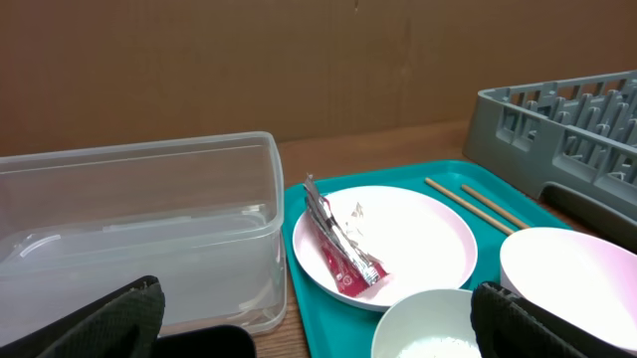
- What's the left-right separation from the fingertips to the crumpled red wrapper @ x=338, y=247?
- right by 1.8cm
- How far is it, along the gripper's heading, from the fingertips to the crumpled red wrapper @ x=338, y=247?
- around 17.4cm
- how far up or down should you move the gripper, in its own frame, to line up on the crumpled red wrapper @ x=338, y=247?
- down by 11.8cm
